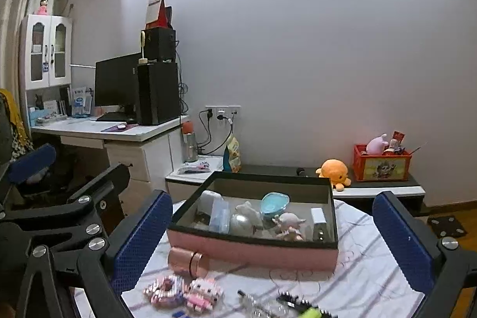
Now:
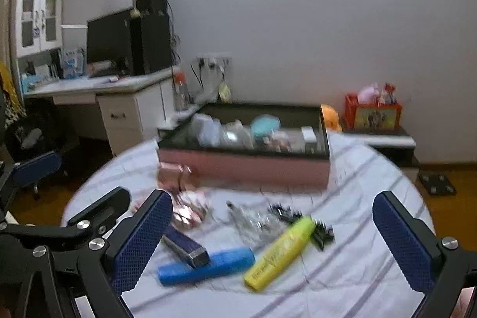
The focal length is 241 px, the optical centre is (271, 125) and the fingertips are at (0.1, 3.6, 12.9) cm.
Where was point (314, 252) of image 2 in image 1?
out of view
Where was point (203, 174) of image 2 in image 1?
[213, 257]
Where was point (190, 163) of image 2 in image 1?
[200, 248]
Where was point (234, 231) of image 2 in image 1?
out of view
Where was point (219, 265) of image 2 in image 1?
out of view
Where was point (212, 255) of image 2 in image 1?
out of view
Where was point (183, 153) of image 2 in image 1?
[193, 237]
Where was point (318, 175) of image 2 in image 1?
[326, 262]
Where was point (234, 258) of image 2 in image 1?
out of view
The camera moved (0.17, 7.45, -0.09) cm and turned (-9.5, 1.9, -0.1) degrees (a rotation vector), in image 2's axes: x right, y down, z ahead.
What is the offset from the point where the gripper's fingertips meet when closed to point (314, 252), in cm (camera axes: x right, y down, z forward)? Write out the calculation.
In image 1: out of view, so can't triangulate
Depth by eye ≈ 22.9 cm
Right of the camera ≈ 4.7 cm
Down from the camera ≈ 13.6 cm
From the fingertips = (right, down, depth) − fingertips = (4.7, 13.6, 22.9) − (0.1, 3.6, 12.9) = (4.6, 10.0, 10.0) cm
Between the fingers? no
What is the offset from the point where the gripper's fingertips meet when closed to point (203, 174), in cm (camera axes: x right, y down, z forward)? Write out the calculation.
In image 1: (213, 257)
Lens distortion: too large to triangulate
Depth by eye ≈ 36.4 cm
Right of the camera ≈ -10.6 cm
Down from the camera ≈ 7.7 cm
From the fingertips = (right, down, depth) − fingertips = (-10.6, 7.7, 36.4) − (0.1, 3.6, 12.9) = (-10.7, 4.1, 23.5) cm
Between the fingers? no
